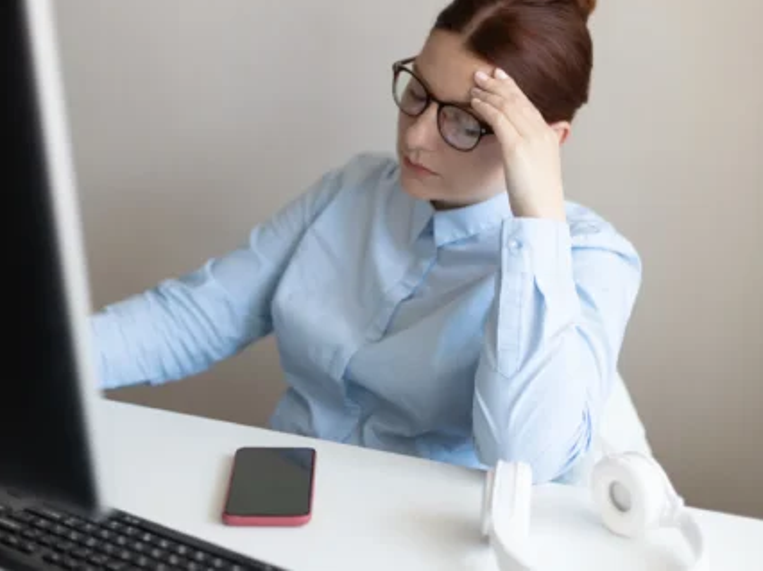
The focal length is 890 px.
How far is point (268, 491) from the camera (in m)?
0.911
